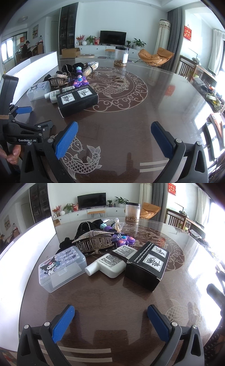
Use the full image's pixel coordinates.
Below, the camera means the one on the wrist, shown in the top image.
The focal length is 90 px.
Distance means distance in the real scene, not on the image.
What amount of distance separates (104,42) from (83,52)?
0.814 metres

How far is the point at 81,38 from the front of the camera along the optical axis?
96.60 inches

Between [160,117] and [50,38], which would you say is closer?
[160,117]

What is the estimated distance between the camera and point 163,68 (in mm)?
2169

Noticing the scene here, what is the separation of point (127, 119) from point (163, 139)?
128 millimetres

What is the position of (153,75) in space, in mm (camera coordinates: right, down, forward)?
(229, -126, 457)

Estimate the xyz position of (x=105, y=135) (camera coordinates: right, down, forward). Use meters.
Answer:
(-0.016, 0.077, 0.162)

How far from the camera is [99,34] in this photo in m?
2.373

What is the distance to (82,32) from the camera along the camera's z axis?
2.331 m

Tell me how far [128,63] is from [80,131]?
21.32 inches

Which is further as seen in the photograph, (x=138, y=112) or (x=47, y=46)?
(x=47, y=46)

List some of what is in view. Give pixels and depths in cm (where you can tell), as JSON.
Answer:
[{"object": "clear jar", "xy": [121, 57]}, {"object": "black carton", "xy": [77, 99], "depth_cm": 18.5}]

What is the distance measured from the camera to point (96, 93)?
21.1 centimetres

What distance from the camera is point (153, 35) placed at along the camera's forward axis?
2106 mm

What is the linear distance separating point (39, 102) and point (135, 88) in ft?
1.118

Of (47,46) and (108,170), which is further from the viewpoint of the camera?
(47,46)

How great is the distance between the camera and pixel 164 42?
6.202 feet

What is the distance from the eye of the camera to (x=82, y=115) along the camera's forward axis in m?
0.194
